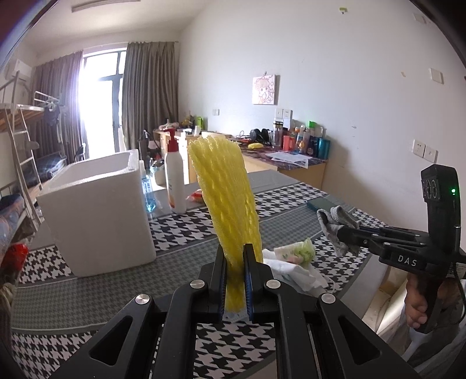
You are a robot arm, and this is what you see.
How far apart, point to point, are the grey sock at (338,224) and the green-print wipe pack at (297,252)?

It's about 0.100 m.

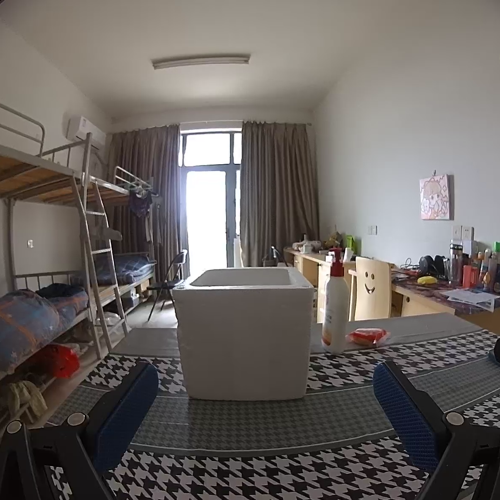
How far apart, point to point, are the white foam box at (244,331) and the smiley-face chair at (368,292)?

It's about 1.208 m.

